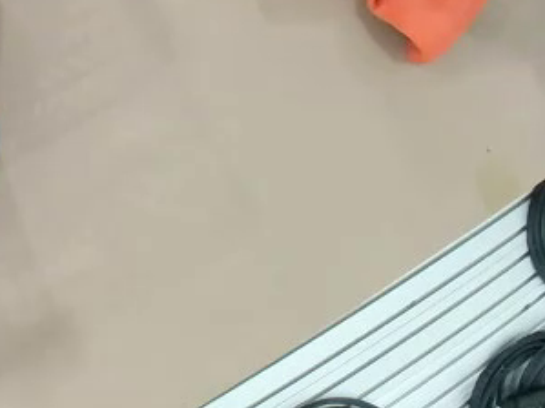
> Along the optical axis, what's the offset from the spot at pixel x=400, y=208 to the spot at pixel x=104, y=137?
-7.8cm.
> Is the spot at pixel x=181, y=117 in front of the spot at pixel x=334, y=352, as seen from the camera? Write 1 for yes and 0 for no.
1
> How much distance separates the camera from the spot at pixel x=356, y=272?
51.2cm.
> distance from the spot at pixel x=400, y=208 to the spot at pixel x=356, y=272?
6.2cm.
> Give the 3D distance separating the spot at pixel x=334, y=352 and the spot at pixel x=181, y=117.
32.6cm.
